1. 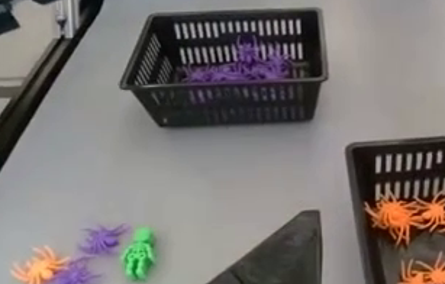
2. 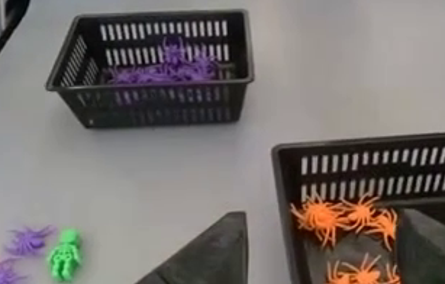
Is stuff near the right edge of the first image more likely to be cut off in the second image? no
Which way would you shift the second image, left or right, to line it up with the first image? right
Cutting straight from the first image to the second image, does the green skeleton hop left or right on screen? left
